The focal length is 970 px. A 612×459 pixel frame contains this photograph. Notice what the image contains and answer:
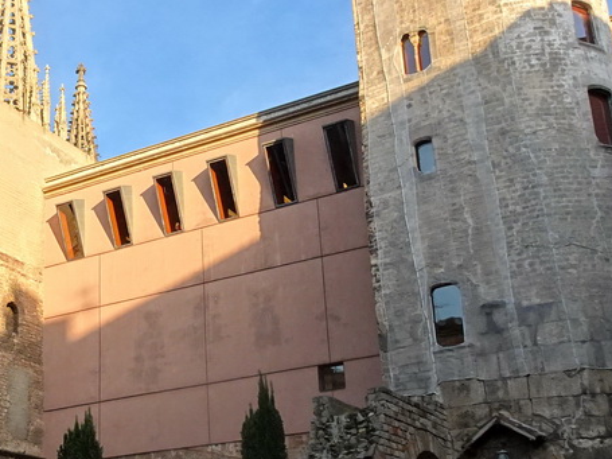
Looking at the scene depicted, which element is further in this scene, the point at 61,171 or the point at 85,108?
the point at 85,108

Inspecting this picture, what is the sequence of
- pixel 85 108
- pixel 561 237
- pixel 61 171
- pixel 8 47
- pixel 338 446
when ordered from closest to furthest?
pixel 338 446 < pixel 561 237 < pixel 61 171 < pixel 8 47 < pixel 85 108

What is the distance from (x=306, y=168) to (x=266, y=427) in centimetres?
603

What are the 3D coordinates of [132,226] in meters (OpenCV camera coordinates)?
(-4.32, -0.08, 23.93)

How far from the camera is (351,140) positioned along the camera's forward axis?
2214cm

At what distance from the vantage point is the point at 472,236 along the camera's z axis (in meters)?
18.9

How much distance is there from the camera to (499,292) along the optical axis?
18271 millimetres

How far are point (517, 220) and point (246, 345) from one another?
658 cm

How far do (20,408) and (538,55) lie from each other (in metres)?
13.9

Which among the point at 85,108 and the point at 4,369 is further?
the point at 85,108

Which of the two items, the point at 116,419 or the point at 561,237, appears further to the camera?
the point at 116,419

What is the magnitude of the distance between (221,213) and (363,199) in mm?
3610

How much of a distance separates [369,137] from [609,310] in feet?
19.3

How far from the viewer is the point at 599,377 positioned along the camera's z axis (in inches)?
681

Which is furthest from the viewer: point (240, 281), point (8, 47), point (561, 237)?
point (8, 47)

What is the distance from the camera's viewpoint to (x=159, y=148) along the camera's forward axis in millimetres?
23987

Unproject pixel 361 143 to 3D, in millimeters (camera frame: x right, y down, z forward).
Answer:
(1151, -1848, 21687)

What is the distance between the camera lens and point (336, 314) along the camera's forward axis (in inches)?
824

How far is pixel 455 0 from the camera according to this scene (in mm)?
20617

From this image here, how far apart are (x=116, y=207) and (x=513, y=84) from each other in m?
10.2

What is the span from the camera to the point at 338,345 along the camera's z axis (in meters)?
20.7

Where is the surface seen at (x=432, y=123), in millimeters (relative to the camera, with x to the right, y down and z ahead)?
(2443, -2075, 19994)

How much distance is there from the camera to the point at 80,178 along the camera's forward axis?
25.0 m
